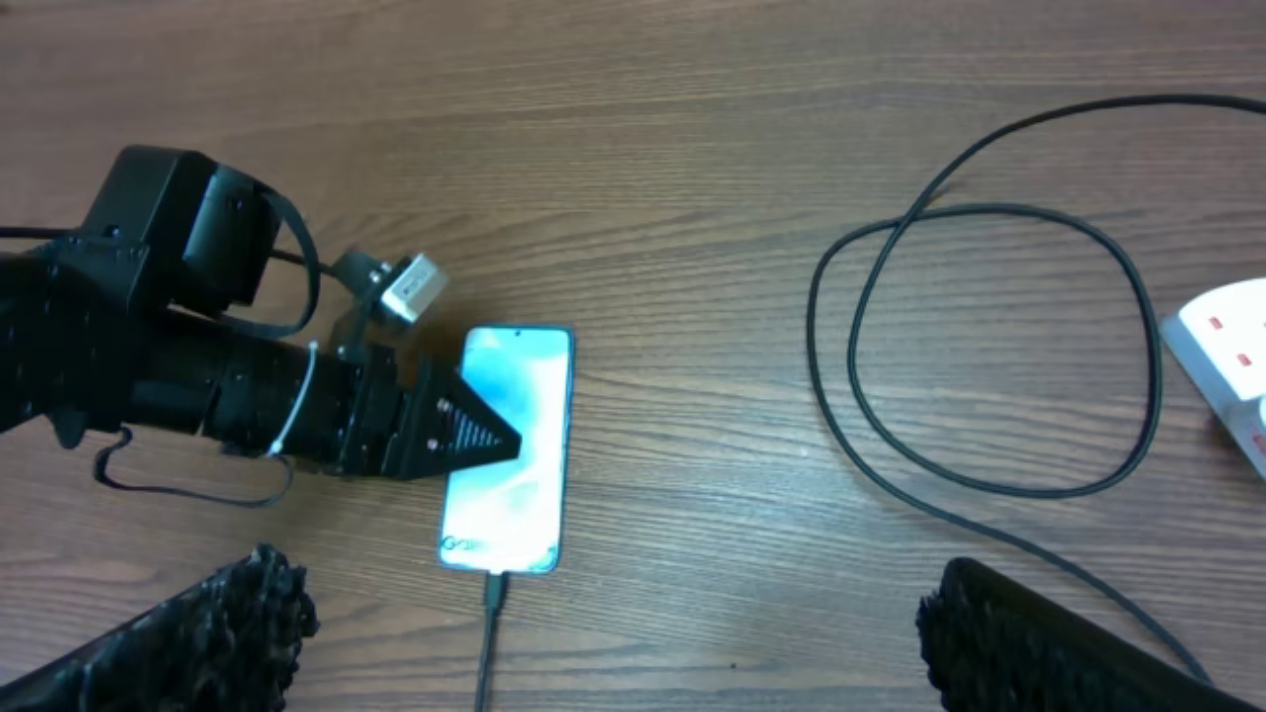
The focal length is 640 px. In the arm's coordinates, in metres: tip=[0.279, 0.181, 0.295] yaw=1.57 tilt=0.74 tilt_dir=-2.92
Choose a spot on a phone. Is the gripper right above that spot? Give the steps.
Phone: pixel (503, 497)
Spot straight below the gripper: (729, 554)
Error right in the picture ≈ -0.142 m
Error up in the picture ≈ 0.034 m
Picture right, in the arm's axes = (cos(yaw), sin(yaw)) = (cos(1.57), sin(1.57)) = (0.001, 1.000)
Picture up, in the arm's axes = (-sin(yaw), cos(yaw)) = (-1.000, 0.001)
Move = error right × picture right + error up × picture up = -0.142 × (0.001, 1.000) + 0.034 × (-1.000, 0.001) = (-0.034, -0.142) m
New position = tip + move = (0.279, 0.181) + (-0.034, -0.142) = (0.245, 0.039) m
Length of the move = √((-0.034)² + (-0.142)²) = 0.146 m
Lined up (within 0.02 m)? 0.146 ≥ 0.02, so no
